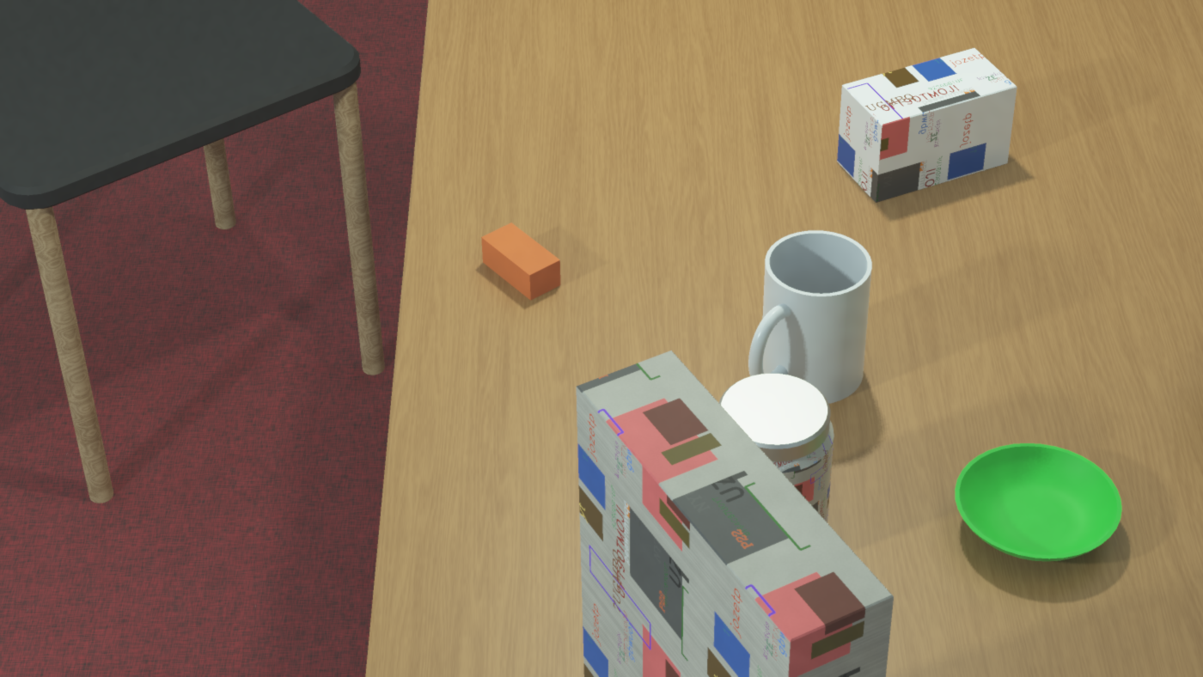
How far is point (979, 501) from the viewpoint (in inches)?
59.74

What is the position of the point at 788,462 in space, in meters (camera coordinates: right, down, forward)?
(0.118, 0.078, 1.418)

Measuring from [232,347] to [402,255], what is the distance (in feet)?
0.91

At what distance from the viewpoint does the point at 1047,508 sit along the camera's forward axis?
1517mm

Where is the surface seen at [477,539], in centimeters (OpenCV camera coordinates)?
(-8.3, 13.5, 150.7)

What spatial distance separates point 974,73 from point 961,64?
16 millimetres

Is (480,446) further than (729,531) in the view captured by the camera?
Yes

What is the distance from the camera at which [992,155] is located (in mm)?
1813

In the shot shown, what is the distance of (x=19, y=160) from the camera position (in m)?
2.40

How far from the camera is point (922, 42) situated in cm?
196.6

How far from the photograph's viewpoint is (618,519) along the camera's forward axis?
3.766 ft

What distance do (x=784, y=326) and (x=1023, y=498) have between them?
0.20 m

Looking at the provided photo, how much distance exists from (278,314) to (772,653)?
1.97 meters

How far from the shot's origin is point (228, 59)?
2.55 meters

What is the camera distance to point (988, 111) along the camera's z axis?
1781 mm

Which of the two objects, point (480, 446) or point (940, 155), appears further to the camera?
point (940, 155)

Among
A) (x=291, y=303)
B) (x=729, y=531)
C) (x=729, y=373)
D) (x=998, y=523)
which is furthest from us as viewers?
(x=291, y=303)
